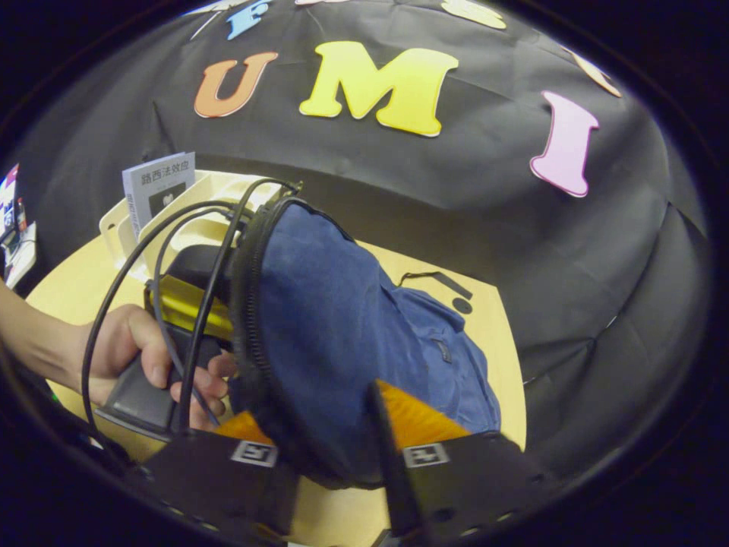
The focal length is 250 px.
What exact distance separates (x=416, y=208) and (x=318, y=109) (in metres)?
0.41

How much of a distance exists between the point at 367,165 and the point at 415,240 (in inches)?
10.08

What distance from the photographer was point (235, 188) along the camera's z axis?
45.7 cm

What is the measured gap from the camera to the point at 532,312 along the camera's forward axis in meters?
0.62

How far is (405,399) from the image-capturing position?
10.9 cm

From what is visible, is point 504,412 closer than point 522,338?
Yes

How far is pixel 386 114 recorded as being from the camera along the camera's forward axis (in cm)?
50.1

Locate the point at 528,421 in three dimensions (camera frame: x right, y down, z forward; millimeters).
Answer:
(603, 552, 579)

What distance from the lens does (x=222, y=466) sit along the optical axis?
0.04m

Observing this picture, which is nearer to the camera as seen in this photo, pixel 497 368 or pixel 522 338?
pixel 497 368

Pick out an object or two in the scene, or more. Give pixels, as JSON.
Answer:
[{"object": "bookshelf", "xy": [119, 224]}]

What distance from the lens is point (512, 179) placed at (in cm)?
47.9

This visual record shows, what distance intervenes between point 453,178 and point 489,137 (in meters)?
0.16

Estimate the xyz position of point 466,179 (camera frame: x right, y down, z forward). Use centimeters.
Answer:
(24.5, -25.6, 52.5)

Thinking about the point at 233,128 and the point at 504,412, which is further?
the point at 233,128

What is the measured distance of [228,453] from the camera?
0.05 m

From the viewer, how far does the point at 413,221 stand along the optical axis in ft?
2.08

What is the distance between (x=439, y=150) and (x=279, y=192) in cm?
38.1
